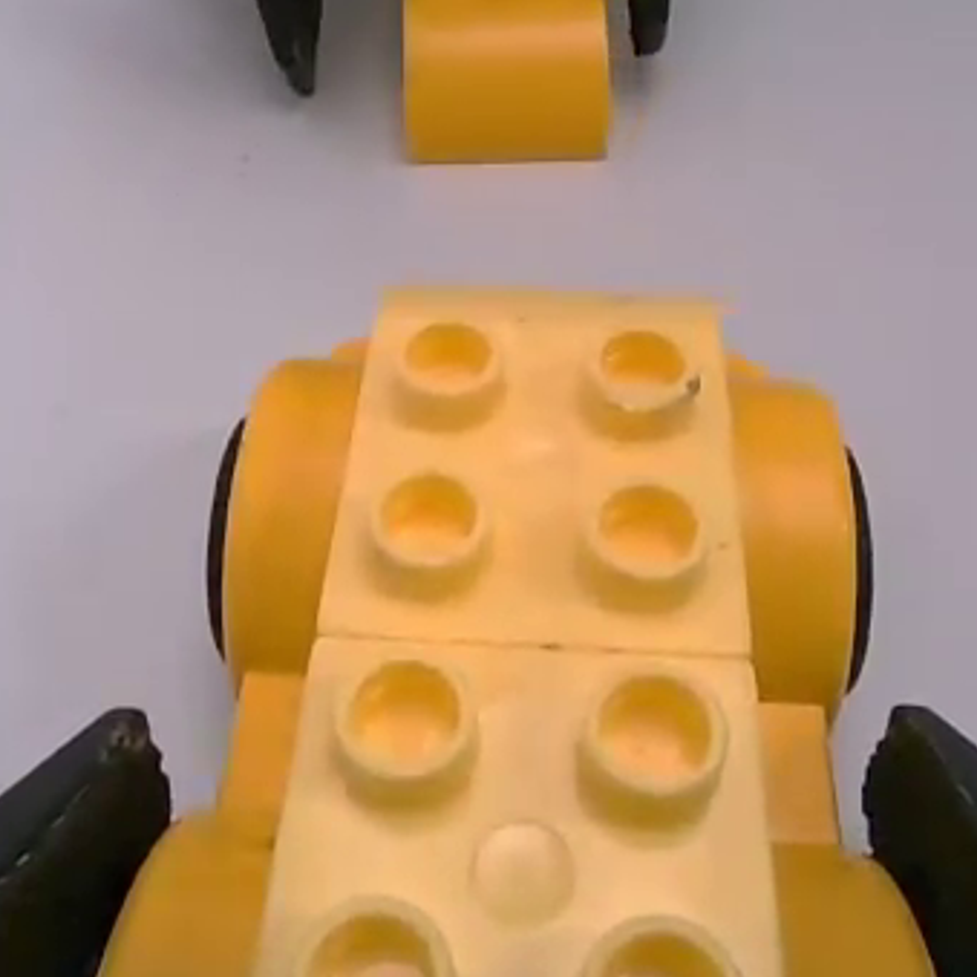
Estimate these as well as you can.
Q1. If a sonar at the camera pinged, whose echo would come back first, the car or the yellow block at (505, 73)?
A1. the car

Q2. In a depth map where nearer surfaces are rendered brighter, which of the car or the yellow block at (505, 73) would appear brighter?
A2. the car

